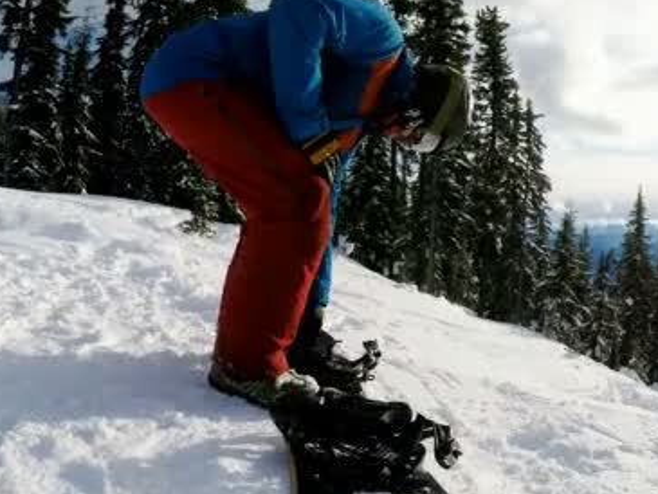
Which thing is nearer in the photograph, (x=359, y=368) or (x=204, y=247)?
(x=359, y=368)

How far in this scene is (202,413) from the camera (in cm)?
280

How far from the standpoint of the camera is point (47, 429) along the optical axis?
241 cm

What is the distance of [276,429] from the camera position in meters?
2.75

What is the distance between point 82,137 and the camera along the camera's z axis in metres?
33.9

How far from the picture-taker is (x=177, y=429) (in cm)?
262

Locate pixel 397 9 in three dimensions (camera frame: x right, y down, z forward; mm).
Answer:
(2800, -9682, 26855)

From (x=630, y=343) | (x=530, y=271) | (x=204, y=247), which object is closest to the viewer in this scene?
(x=204, y=247)

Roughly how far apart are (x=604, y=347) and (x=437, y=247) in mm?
25228

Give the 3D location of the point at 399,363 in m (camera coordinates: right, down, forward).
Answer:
(0.48, 0.80, 4.55)

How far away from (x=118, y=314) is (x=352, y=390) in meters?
1.53

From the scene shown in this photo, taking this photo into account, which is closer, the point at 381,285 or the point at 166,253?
the point at 166,253

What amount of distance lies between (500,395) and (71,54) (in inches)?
1148

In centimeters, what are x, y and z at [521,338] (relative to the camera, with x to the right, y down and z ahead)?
(243, 115, 832)

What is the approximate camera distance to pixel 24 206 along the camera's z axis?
6913 millimetres

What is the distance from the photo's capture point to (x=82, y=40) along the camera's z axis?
127 feet

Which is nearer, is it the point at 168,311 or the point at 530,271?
the point at 168,311

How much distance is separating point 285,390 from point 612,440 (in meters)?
2.01

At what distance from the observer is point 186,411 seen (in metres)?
2.79

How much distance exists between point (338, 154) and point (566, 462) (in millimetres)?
1922

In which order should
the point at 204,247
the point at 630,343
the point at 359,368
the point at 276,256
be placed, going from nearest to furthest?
the point at 276,256, the point at 359,368, the point at 204,247, the point at 630,343

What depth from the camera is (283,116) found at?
2.96 meters

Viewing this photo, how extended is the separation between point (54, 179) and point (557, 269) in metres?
30.1
